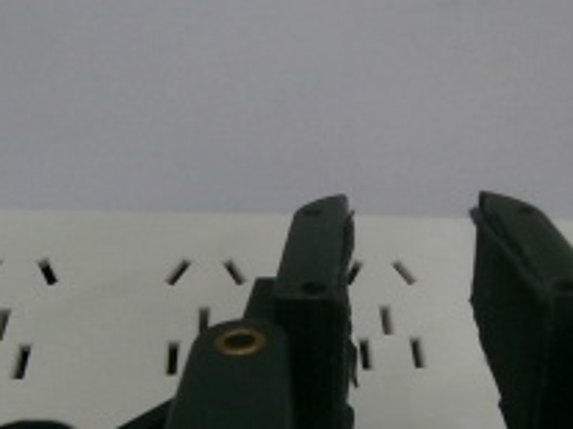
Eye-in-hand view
Relative to the camera, the point at (491, 139) sits at a depth of 232 mm.
The depth of the point at (328, 31) exceeds that of the point at (228, 120) by 44 mm.
distance from the point at (491, 139) to the point at (524, 217) is roughly 151 mm
Measured from the camera, the point at (156, 42) is 257 mm away.
Looking at the point at (524, 217) and the point at (117, 40), what sits nearer the lens is the point at (524, 217).
